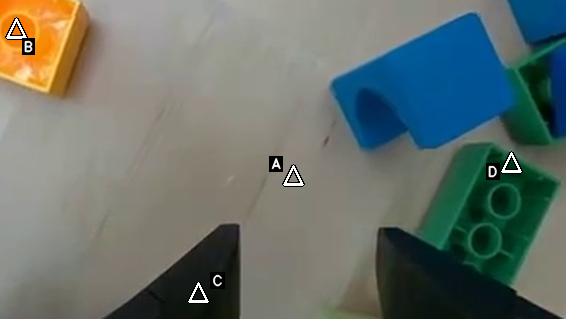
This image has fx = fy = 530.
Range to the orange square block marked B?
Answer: 16.3 centimeters.
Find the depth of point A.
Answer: 20.3 centimeters.
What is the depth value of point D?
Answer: 19.5 centimeters.
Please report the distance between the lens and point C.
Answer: 7.3 centimeters.
